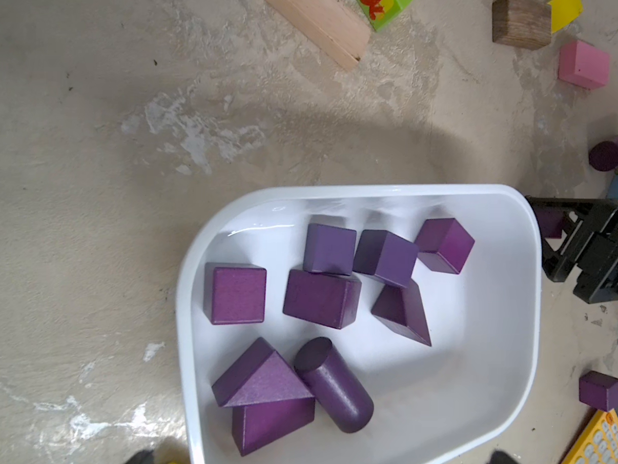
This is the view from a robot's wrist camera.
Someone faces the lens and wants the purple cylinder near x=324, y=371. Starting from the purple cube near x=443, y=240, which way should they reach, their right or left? right
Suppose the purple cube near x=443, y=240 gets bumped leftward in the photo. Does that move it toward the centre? yes
